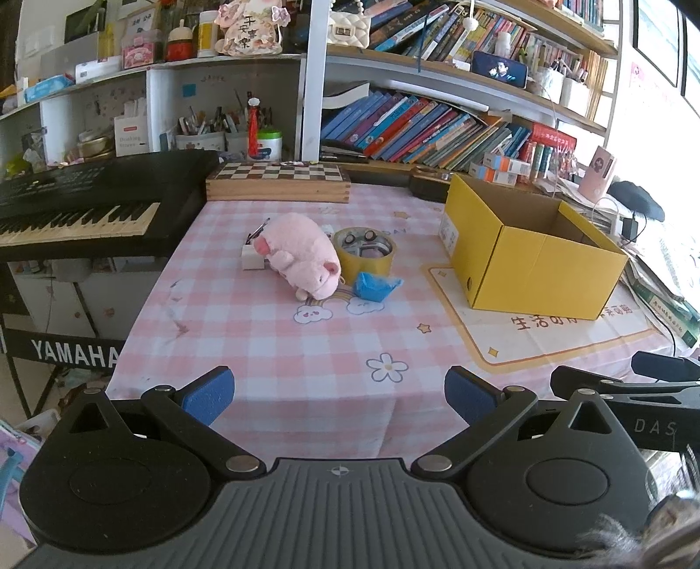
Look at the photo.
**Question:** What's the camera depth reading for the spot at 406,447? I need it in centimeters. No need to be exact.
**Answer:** 33

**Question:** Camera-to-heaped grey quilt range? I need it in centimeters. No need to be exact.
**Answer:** heaped grey quilt not visible

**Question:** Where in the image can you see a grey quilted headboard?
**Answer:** grey quilted headboard not visible

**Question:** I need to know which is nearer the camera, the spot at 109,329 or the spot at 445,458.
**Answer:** spot at 445,458

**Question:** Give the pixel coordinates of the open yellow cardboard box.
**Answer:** 532,254

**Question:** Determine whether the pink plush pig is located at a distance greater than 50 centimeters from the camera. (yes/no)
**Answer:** no

